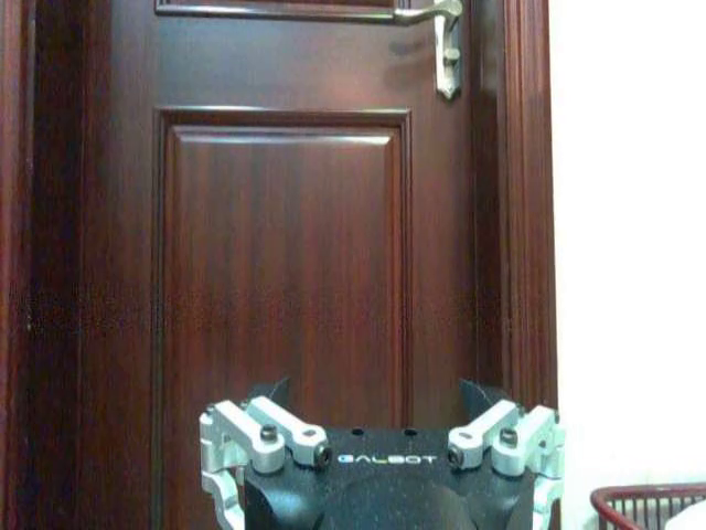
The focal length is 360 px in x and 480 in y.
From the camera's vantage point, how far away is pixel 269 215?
62.8 cm

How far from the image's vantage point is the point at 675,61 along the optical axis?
1.918 feet

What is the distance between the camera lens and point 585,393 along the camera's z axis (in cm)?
54.3

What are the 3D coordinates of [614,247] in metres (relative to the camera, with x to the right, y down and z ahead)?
(0.401, -0.022, 0.560)

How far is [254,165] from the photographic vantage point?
62.9 cm

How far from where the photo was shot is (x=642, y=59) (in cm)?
58.1

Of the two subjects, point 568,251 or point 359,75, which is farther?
point 359,75

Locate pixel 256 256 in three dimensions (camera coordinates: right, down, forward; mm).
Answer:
(-179, -14, 624)

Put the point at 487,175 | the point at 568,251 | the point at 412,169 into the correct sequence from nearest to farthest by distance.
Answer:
the point at 568,251, the point at 487,175, the point at 412,169

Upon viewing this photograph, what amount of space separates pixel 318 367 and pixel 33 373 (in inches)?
16.25

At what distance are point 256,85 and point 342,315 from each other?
1.119 ft

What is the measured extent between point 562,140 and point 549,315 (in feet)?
0.687

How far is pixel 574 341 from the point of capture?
547 millimetres

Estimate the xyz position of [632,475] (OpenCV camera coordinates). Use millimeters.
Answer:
(413, 236, 539)

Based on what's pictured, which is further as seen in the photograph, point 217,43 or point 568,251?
point 217,43

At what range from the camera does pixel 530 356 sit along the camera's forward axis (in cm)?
52.5

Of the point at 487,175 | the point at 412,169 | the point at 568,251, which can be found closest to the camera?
the point at 568,251

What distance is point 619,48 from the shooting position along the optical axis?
1.898 ft

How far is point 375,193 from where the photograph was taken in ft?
2.108

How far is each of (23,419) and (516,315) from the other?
2.330 feet

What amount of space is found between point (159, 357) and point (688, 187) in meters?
0.894

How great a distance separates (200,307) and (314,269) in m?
0.202
